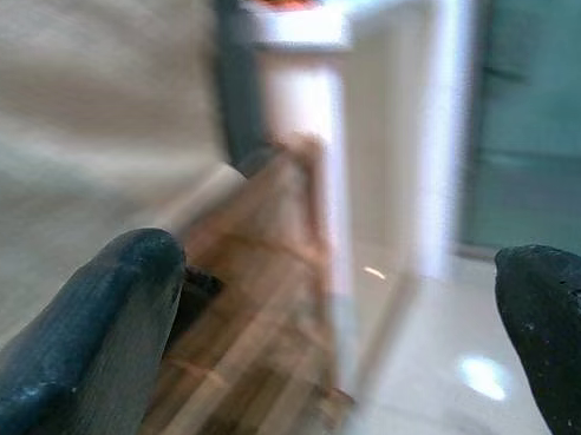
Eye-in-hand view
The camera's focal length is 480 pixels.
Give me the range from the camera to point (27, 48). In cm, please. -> 32 cm.
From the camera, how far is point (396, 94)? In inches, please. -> 33 in.
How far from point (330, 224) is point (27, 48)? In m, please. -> 0.51 m.
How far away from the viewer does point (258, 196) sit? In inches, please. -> 23 in.
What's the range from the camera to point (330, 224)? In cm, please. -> 75 cm.
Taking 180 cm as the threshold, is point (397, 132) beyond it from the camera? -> No.
